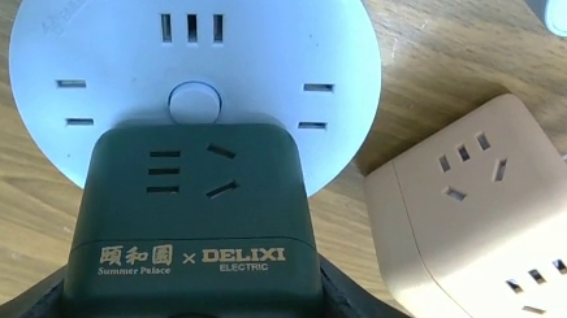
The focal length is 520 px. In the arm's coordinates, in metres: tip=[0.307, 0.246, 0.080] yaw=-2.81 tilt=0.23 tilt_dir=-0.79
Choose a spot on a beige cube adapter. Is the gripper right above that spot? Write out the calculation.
Beige cube adapter: at (498, 253)
Going straight down, the gripper lands at: (199, 266)
Error right in the picture ≈ 0.081 m
Error up in the picture ≈ 0.010 m
Picture right, in the arm's axes = (cos(yaw), sin(yaw)) = (cos(-2.81), sin(-2.81)) = (-0.946, -0.326)
Picture up, in the arm's axes = (-sin(yaw), cos(yaw)) = (0.326, -0.946)
Move = error right × picture right + error up × picture up = 0.081 × (-0.946, -0.326) + 0.010 × (0.326, -0.946) = (-0.073, -0.036) m
New position = tip + move = (0.307, 0.246) + (-0.073, -0.036) = (0.234, 0.210) m
Distance to move = √((-0.073)² + (-0.036)²) = 0.081 m
Lined up (within 0.02 m)? 0.081 ≥ 0.02, so no
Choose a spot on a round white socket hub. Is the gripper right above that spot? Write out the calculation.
Round white socket hub: at (193, 4)
Going straight down, the gripper lands at: (199, 266)
Error right in the picture ≈ -0.001 m
Error up in the picture ≈ 0.069 m
Picture right, in the arm's axes = (cos(yaw), sin(yaw)) = (cos(-2.81), sin(-2.81)) = (-0.946, -0.326)
Picture up, in the arm's axes = (-sin(yaw), cos(yaw)) = (0.326, -0.946)
Move = error right × picture right + error up × picture up = -0.001 × (-0.946, -0.326) + 0.069 × (0.326, -0.946) = (0.023, -0.065) m
New position = tip + move = (0.307, 0.246) + (0.023, -0.065) = (0.330, 0.181) m
Distance to move = √(0.023² + (-0.065)²) = 0.069 m
Lined up (within 0.02 m)? 0.069 ≥ 0.02, so no
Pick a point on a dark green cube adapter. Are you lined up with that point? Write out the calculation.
Dark green cube adapter: at (193, 283)
Going straight down, the gripper lands at: (199, 266)
Error right in the picture ≈ 0.004 m
Error up in the picture ≈ 0.028 m, after correcting for the viewing angle (in raw pixels, the point is below the landing spot)
Picture right, in the arm's axes = (cos(yaw), sin(yaw)) = (cos(-2.81), sin(-2.81)) = (-0.946, -0.326)
Picture up, in the arm's axes = (-sin(yaw), cos(yaw)) = (0.326, -0.946)
Move = error right × picture right + error up × picture up = 0.004 × (-0.946, -0.326) + 0.028 × (0.326, -0.946) = (0.005, -0.028) m
New position = tip + move = (0.307, 0.246) + (0.005, -0.028) = (0.312, 0.218) m
Distance to move = √(0.005² + (-0.028)²) = 0.028 m
Lined up (within 0.02 m)? 0.028 ≥ 0.02, so no
